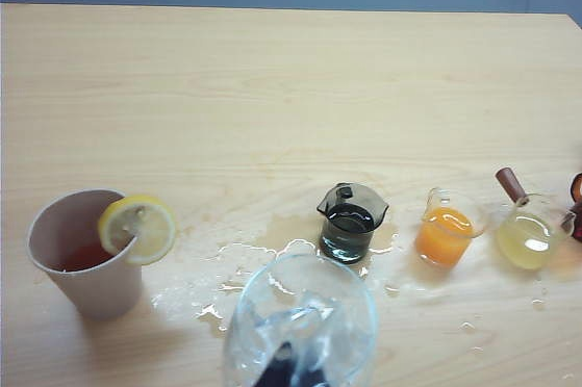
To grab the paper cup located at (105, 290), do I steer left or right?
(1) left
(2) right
1
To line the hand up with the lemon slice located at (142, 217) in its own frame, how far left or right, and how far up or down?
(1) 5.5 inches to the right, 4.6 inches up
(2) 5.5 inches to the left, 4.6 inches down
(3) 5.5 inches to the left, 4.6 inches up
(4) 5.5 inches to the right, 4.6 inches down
2
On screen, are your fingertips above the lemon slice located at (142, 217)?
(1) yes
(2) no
2
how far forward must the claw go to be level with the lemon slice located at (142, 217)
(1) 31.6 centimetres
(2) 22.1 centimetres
2
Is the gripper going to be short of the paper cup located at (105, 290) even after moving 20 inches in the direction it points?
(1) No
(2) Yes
1
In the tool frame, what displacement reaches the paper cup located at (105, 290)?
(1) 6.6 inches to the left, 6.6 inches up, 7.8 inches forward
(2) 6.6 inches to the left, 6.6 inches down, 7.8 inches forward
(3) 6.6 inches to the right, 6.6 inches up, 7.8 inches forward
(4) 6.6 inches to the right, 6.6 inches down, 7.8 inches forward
2
